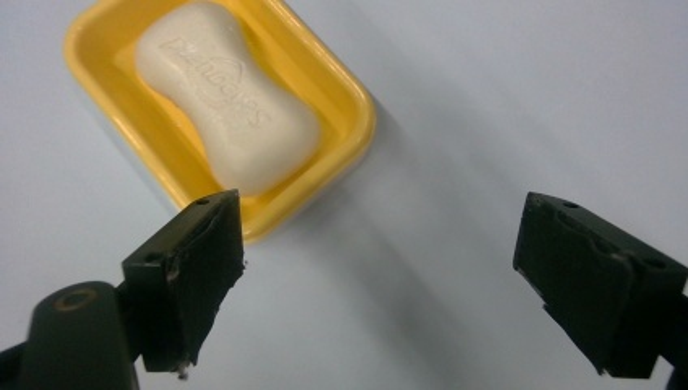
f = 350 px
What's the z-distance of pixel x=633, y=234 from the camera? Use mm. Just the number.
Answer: 184
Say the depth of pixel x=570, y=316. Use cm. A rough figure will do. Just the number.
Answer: 7
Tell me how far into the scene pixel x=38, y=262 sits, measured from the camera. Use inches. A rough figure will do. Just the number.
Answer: 7
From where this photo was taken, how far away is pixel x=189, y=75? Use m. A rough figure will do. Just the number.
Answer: 0.15
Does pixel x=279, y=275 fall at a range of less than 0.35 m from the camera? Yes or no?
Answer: yes
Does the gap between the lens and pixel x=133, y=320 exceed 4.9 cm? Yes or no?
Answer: yes
